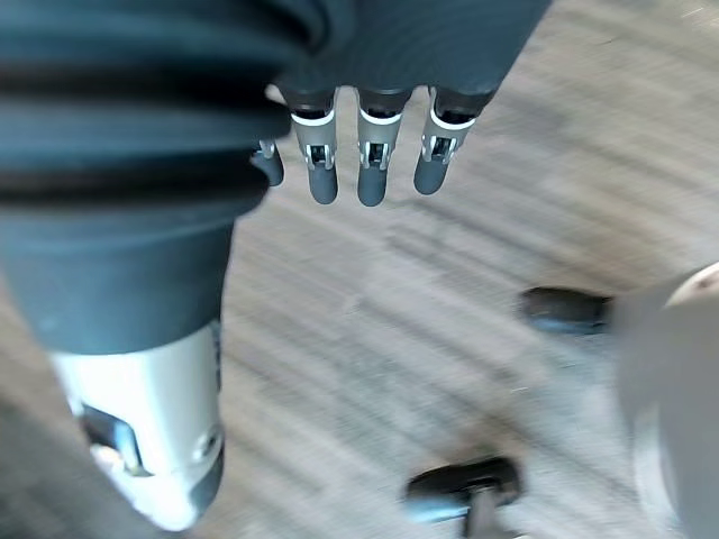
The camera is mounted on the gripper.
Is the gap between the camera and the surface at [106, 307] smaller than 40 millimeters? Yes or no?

No.

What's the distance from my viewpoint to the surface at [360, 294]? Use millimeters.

640 millimeters.

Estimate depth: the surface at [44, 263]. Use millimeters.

57 millimeters.

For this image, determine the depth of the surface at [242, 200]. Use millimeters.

66 millimeters.

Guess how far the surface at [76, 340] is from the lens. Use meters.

0.07 meters.

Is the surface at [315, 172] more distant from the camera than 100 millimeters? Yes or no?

Yes.

